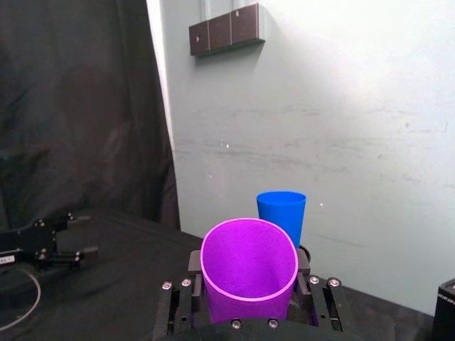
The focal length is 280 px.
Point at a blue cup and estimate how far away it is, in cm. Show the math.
Location: (282, 215)
Edges: (258, 214), (303, 220)
Apparent size = √((303 − 258)² + (220 − 214)²) = 45 px
Actual size ≈ 5.4 cm
Distance = focal length × actual size ÷ apparent size = 280 × 5.4 ÷ 45 = 33.6 cm
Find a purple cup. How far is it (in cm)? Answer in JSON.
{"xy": [249, 266], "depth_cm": 17.4}
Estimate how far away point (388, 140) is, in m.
0.612
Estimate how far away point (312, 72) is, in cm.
69.6
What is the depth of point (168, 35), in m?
1.014
